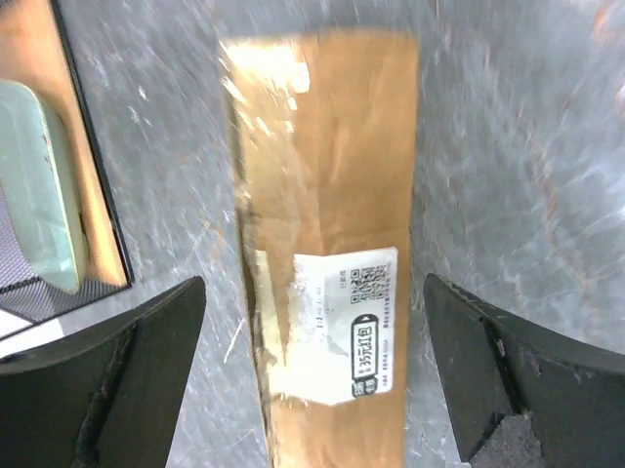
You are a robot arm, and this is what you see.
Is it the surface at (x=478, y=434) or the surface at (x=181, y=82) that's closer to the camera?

surface at (x=478, y=434)

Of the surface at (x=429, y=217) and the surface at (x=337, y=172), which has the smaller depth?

surface at (x=337, y=172)

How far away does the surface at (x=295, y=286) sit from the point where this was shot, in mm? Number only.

155

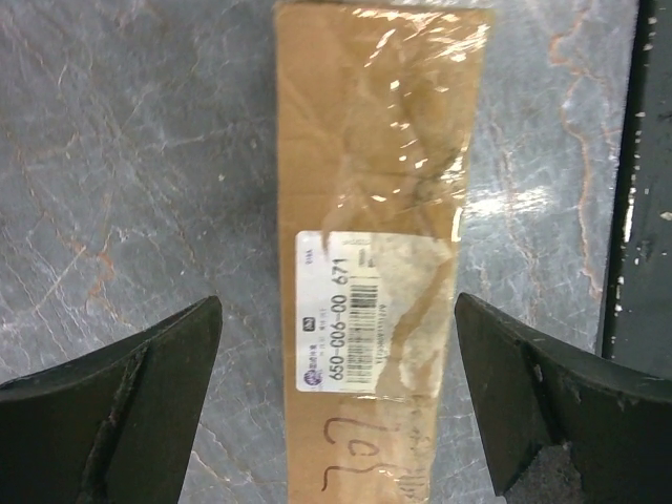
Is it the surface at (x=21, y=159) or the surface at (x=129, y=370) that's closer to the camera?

surface at (x=129, y=370)

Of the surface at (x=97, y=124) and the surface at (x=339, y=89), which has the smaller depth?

surface at (x=339, y=89)

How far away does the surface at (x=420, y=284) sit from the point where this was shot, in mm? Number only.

167

